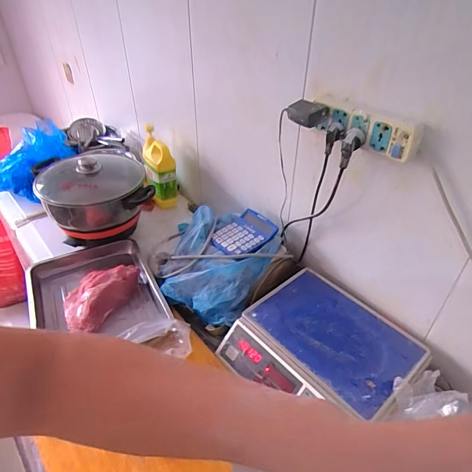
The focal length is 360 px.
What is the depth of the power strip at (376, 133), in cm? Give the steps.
Edge pixels: (315, 100), (420, 140)
True span ≈ 20.6 cm
Span in the image = sqrt((420 - 315)^2 + (140 - 100)^2) = 112 px
Distance = focal length * true span / span in the image = 360 * 20.6 / 112 = 66.2 cm
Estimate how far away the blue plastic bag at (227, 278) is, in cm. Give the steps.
Edge pixels: (252, 210), (190, 310)
True span ≈ 29.3 cm
Span in the image = sqrt((252 - 190)^2 + (310 - 210)^2) = 118 px
Distance = focal length * true span / span in the image = 360 * 29.3 / 118 = 89.4 cm
